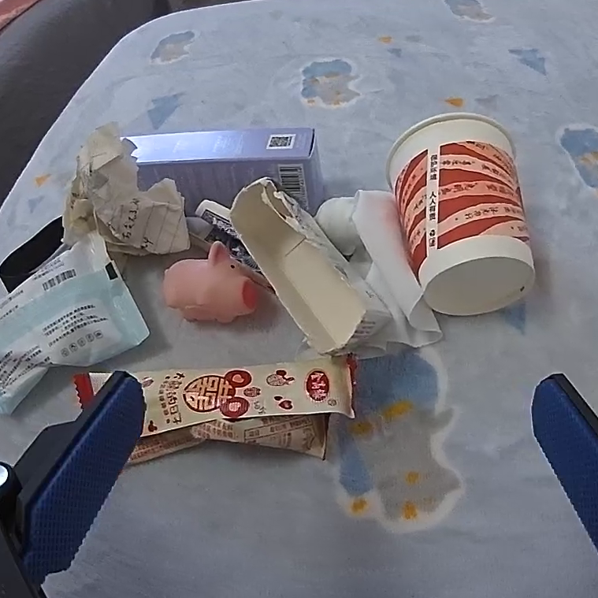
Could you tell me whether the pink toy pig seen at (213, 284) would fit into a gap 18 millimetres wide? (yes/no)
No.
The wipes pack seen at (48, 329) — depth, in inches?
8.2 inches.
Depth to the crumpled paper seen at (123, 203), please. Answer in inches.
9.1 inches.
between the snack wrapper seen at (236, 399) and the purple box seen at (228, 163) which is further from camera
The purple box.
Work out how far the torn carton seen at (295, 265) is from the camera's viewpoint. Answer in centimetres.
20.3 centimetres.
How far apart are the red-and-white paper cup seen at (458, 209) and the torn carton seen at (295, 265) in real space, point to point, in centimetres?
7.4 centimetres.
